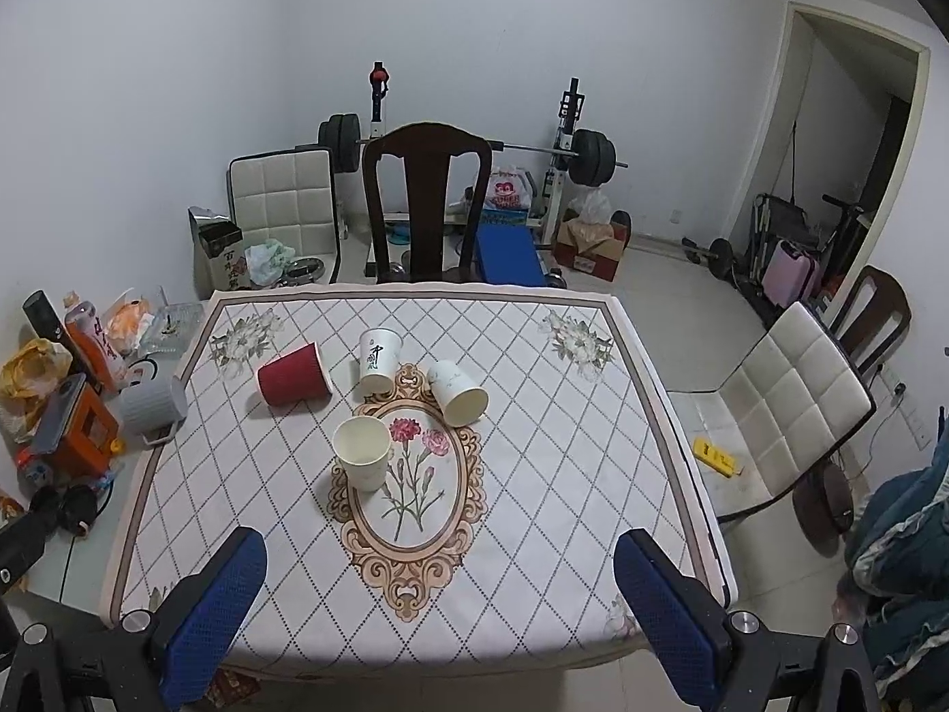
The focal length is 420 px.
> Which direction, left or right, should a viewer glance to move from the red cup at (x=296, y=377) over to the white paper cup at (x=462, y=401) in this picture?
Right.
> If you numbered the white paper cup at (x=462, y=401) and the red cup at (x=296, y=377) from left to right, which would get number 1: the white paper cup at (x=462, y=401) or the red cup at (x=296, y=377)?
The red cup.
